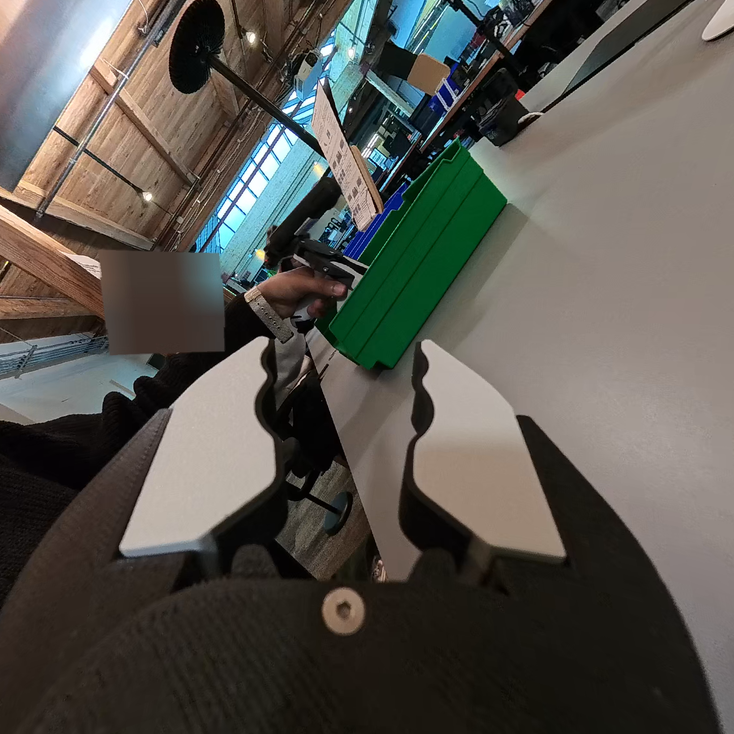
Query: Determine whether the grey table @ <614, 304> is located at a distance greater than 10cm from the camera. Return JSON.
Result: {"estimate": true}
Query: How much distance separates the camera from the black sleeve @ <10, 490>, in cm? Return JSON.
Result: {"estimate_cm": 28.9}
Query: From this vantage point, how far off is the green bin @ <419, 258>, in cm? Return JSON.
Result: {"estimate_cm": 45.5}
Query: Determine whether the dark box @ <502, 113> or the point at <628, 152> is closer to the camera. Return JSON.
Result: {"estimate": "point at <628, 152>"}
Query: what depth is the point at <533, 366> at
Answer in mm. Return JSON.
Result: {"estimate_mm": 248}
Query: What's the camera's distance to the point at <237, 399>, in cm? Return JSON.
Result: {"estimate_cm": 9.4}
